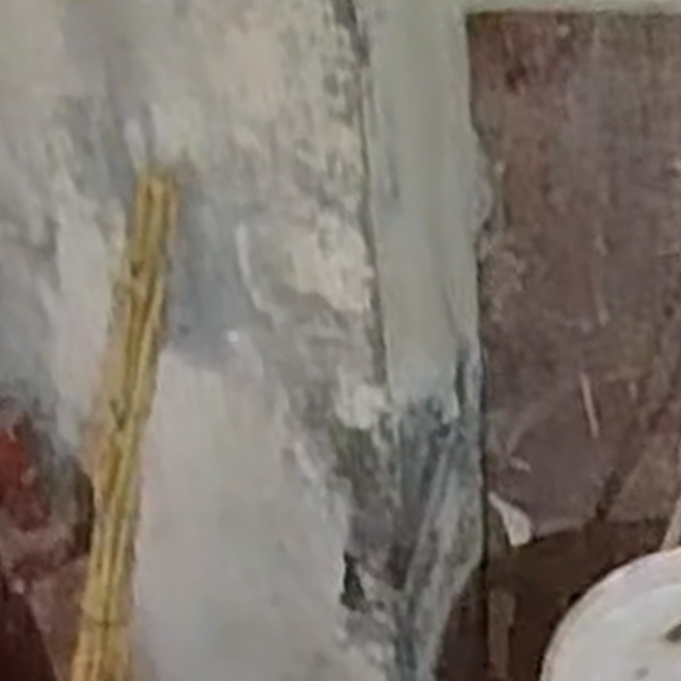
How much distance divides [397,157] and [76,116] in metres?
0.232

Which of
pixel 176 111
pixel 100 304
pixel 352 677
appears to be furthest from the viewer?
pixel 352 677

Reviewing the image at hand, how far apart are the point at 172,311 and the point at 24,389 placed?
19.7cm

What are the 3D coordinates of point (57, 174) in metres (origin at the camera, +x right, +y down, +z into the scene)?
(-0.208, -0.123, 1.209)

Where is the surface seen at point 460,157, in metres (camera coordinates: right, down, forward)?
(0.095, -0.145, 1.276)

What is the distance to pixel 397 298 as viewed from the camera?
1.203m

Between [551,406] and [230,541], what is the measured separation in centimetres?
30.1

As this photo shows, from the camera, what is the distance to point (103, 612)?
126.5cm

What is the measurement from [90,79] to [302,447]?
337 mm

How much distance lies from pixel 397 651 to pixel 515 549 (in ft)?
0.570

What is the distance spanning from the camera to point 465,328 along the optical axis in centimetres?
135.9

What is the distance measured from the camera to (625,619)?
1.316 m

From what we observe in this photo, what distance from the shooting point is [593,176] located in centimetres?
128.2

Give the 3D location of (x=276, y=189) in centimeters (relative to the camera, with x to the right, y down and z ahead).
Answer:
(-4.5, -10.6, 114.6)

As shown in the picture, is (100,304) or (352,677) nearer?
(100,304)

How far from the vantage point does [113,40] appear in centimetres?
111.3

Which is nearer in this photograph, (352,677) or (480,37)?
(480,37)

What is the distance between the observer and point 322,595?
1.376 metres

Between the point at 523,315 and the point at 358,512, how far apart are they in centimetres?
22.1

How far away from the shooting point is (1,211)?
4.101 feet

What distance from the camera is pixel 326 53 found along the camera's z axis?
1.049 meters

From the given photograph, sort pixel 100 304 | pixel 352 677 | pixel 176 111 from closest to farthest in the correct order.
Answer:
pixel 176 111 < pixel 100 304 < pixel 352 677
